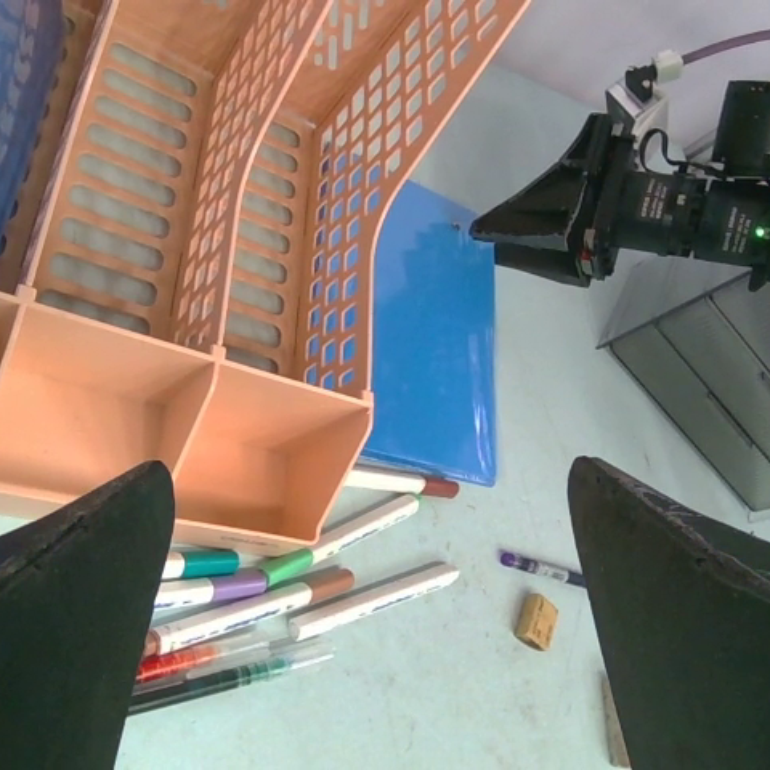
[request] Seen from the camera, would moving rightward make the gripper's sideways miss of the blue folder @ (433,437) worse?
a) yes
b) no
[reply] b)
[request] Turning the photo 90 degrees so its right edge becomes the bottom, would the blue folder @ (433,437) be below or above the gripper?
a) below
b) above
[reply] a)
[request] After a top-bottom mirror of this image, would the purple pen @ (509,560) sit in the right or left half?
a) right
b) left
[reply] a)
